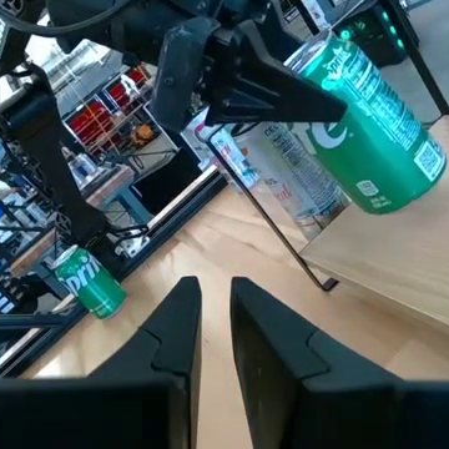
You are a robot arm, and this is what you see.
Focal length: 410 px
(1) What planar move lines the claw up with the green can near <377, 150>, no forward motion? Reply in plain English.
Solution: 11.2 cm to the right and 0.9 cm up, then it's aligned.
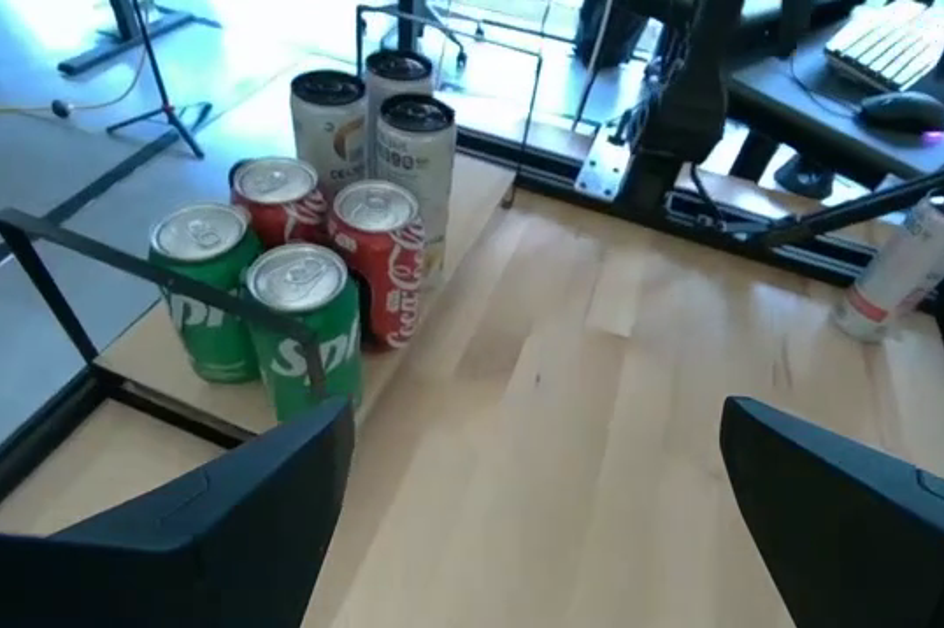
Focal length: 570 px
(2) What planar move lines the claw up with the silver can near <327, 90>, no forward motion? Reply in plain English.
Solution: 12.0 cm to the left and 7.3 cm up, then it's aligned.
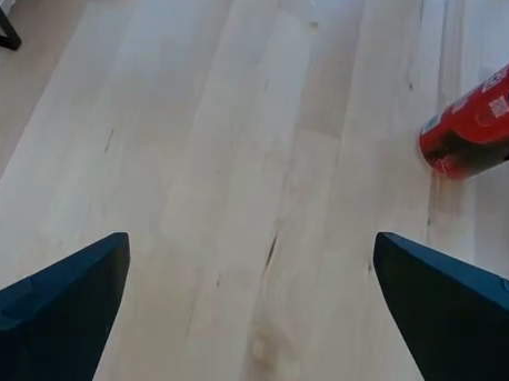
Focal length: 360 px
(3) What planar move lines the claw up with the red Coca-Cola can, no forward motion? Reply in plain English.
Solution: 20.3 cm to the right and 1.2 cm up, then it's aligned.
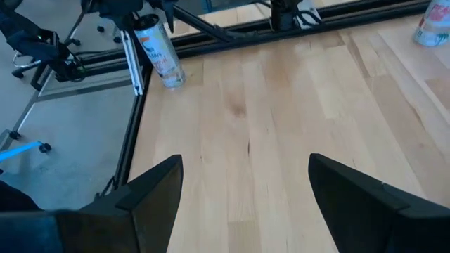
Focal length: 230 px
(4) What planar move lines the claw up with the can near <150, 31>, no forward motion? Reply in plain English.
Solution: 15.2 cm to the left and 7.1 cm up, then it's aligned.
